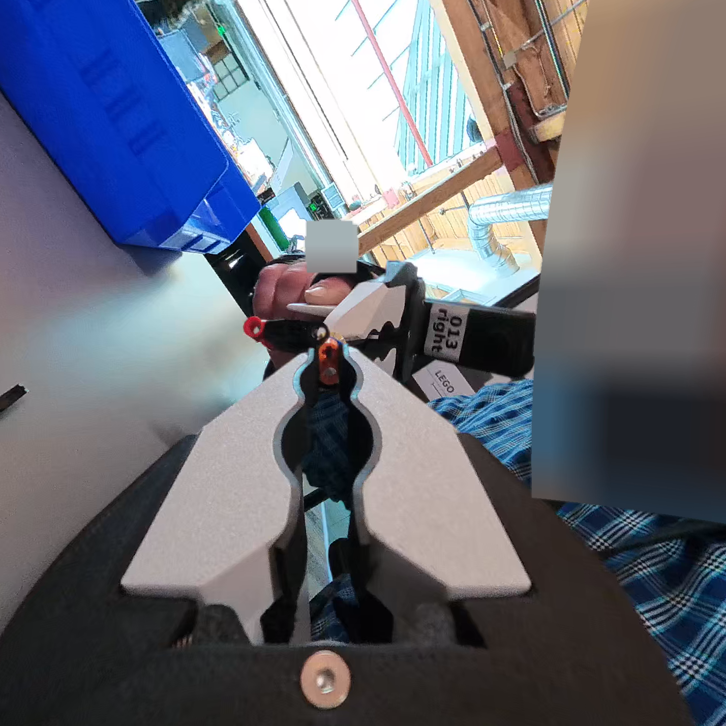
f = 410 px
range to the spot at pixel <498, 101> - 3938 millimetres
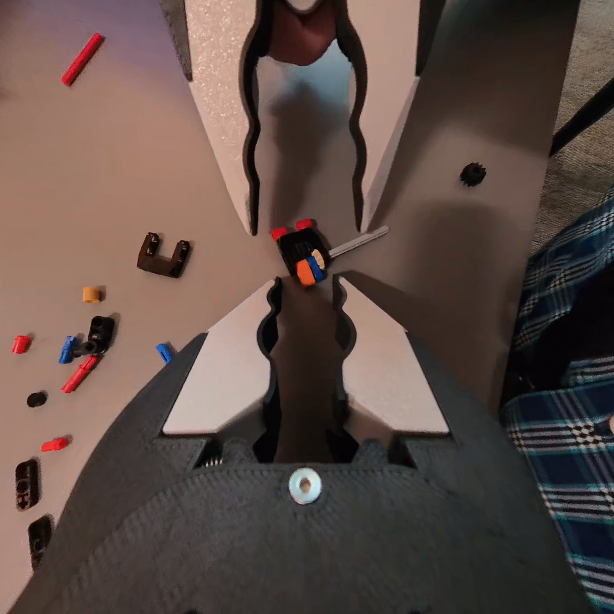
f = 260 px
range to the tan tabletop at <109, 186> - 170 millimetres
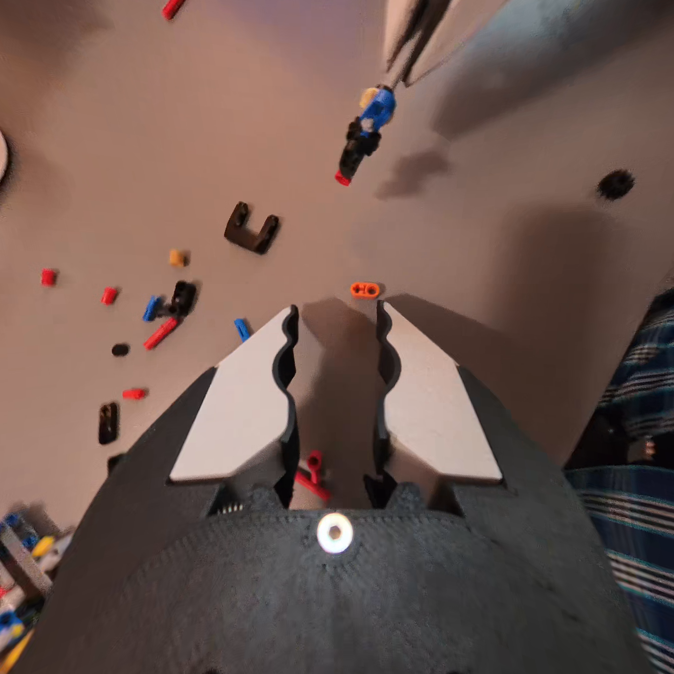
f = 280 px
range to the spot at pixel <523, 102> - 160 millimetres
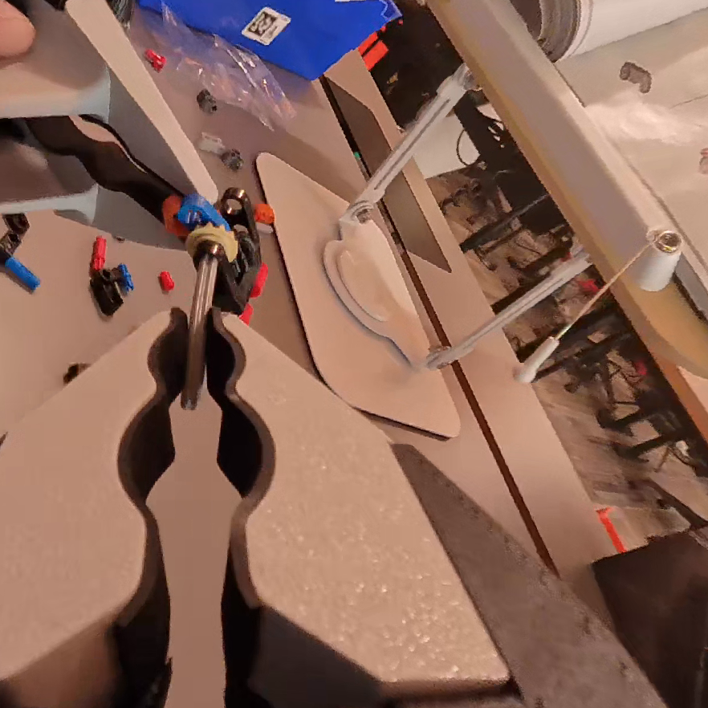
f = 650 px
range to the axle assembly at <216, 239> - 153 millimetres
